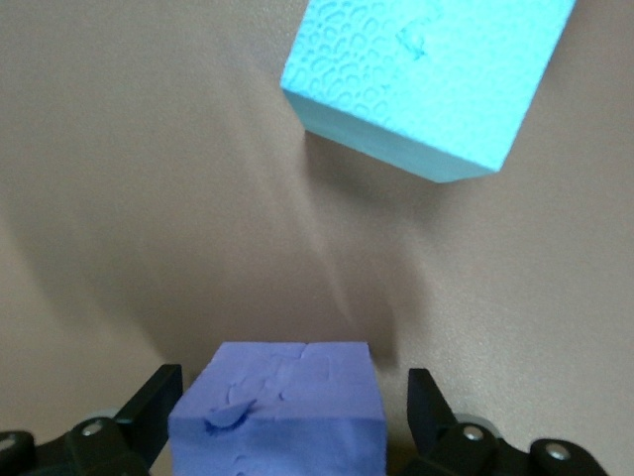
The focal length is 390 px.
Prompt: In a straight line, how far is the purple block at [278, 408] from the fingertips in cm? Number only.
Response: 5.5

